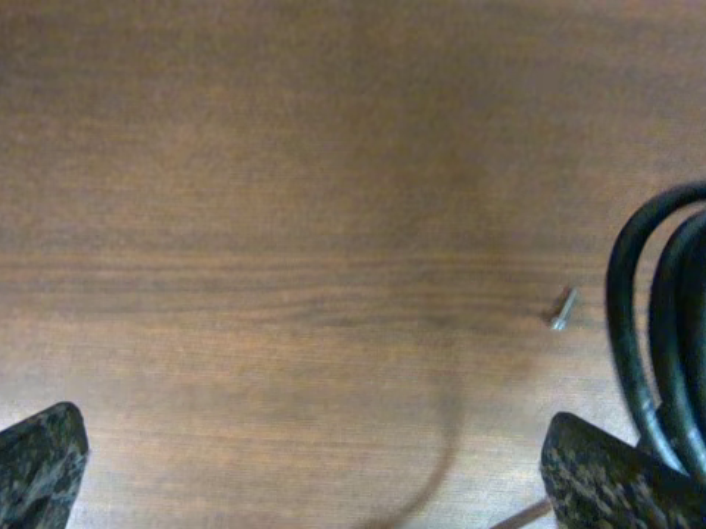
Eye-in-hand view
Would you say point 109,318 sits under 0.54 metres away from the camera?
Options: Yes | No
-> Yes
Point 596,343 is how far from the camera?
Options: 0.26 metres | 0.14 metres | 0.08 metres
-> 0.26 metres
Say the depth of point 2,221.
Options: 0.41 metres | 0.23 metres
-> 0.23 metres
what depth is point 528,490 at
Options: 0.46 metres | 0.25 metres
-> 0.25 metres
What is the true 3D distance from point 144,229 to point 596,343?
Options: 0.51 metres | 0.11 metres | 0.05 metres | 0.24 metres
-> 0.24 metres
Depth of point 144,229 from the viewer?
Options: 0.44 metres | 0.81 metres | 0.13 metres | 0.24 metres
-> 0.24 metres
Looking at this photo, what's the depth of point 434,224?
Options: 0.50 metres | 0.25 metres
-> 0.25 metres
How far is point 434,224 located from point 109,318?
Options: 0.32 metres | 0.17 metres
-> 0.17 metres
